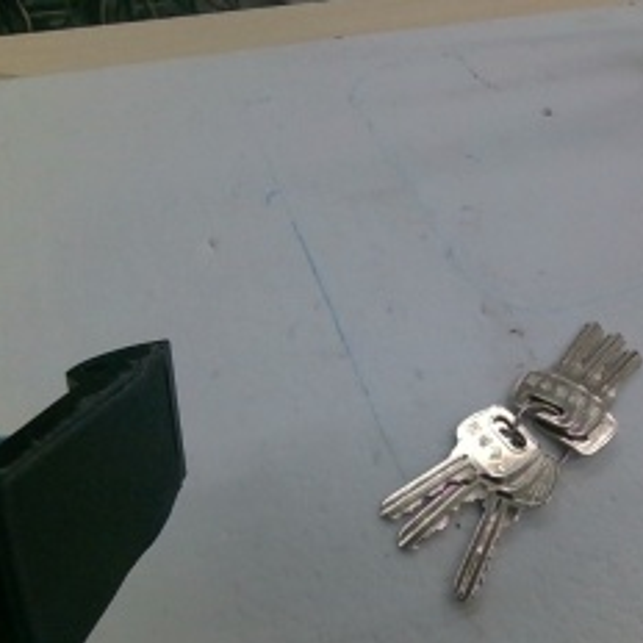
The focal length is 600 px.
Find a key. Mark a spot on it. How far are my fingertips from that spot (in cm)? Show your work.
Where the fingertips would meet: pixel (459, 372), depth ~ 11.4 cm
Key: pixel (494, 453), depth ~ 18.8 cm
Ahead = object depth - fingertip depth = 18.8 - 11.4 = 7.4 cm
Right of the fingertips ~ 1.8 cm
Down from the fingertips ~ 3.0 cm
Distance = sqrt(ahead**2 + right**2 + down**2) = sqrt(7.4**2 + 1.8**2 + 3.0**2) = 8.2 cm
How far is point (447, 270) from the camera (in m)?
0.236
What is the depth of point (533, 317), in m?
0.226
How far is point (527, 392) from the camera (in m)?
0.202
